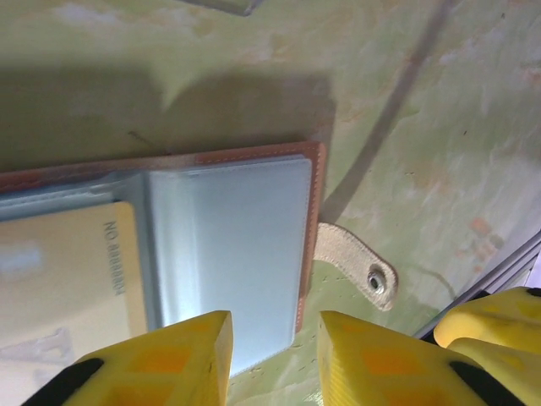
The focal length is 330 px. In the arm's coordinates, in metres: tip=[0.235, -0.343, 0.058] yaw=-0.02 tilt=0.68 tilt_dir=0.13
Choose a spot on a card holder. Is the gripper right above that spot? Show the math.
Card holder: at (228, 227)
Where the gripper would land: (216, 255)
Offset right in the image ~ 0.006 m
Offset up in the image ~ 0.009 m
Image right, in the arm's axes = (cos(yaw), sin(yaw)) = (cos(-0.02), sin(-0.02)) = (1.000, -0.020)
Image up, in the arm's axes = (-sin(yaw), cos(yaw)) = (0.020, 1.000)
Move = offset right * image right + offset up * image up = 0.006 * (1.000, -0.020) + 0.009 * (0.020, 1.000) = (0.006, 0.009) m
New position = tip + move = (0.235, -0.343) + (0.006, 0.009) = (0.241, -0.334) m
Distance to move = sqrt(0.006**2 + 0.009**2) = 0.011 m
Lined up (within 0.02 m)? 0.011 < 0.02, so yes
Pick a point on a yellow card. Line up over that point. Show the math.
Yellow card: at (68, 271)
Where the gripper would land: (216, 255)
Offset right in the image ~ -0.044 m
Offset up in the image ~ 0.012 m (measured parallel to the ground, though from here the point appears below the landing spot)
Image right, in the arm's axes = (cos(yaw), sin(yaw)) = (cos(-0.02), sin(-0.02)) = (1.000, -0.020)
Image up, in the arm's axes = (-sin(yaw), cos(yaw)) = (0.020, 1.000)
Move = offset right * image right + offset up * image up = -0.044 * (1.000, -0.020) + 0.012 * (0.020, 1.000) = (-0.044, 0.013) m
New position = tip + move = (0.235, -0.343) + (-0.044, 0.013) = (0.191, -0.330) m
Distance to move = sqrt((-0.044)**2 + 0.013**2) = 0.046 m
Lined up to begin with (within 0.02 m)? 0.046 >= 0.02, so no
